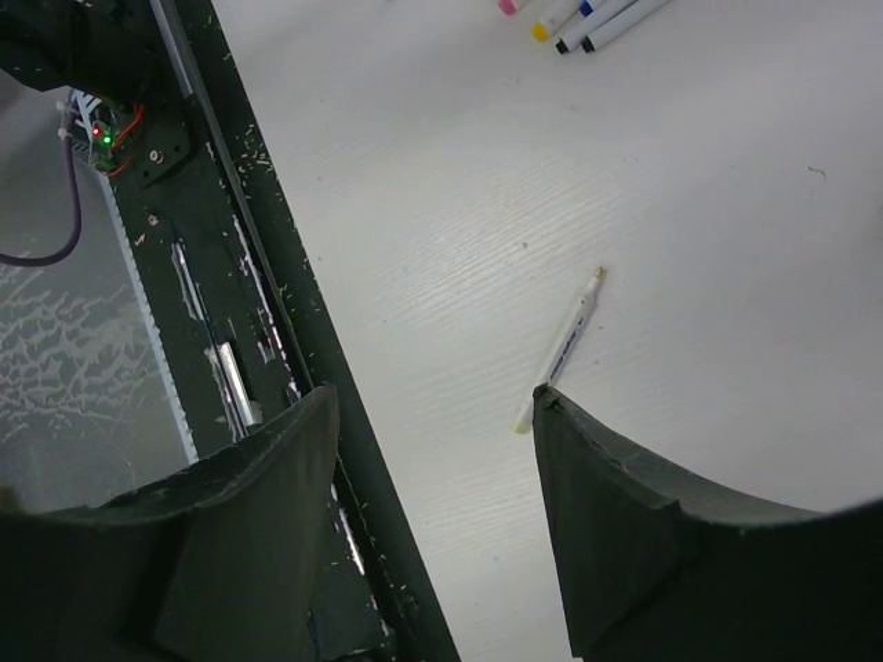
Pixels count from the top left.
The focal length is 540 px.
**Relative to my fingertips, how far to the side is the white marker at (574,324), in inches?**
3.2 inches right

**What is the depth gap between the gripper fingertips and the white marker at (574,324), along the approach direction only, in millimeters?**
123 millimeters

